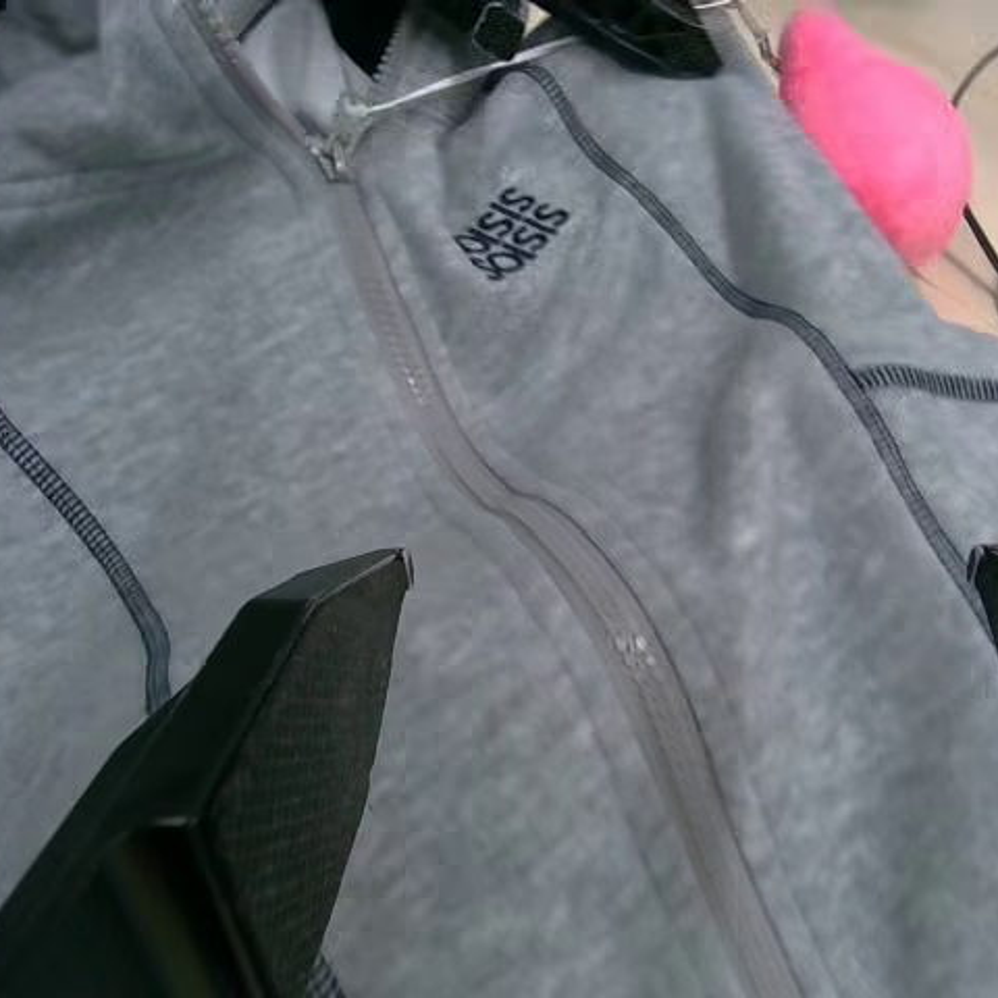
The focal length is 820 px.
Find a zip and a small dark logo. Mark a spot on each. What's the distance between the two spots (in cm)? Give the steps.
Zip: at (541, 541), depth ~ 19.2 cm
Small dark logo: at (508, 233), depth ~ 24.7 cm
Offset across the image ~ 9.1 cm
Depth offset = 24.7 - 19.2 = 5.5 cm
Straight-line distance = sqrt(offset across the image**2 + depth offset**2) = sqrt(9.1**2 + 5.5**2) = 10.6 cm
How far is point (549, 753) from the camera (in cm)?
16.0
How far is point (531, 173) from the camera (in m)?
0.253
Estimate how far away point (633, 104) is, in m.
0.260
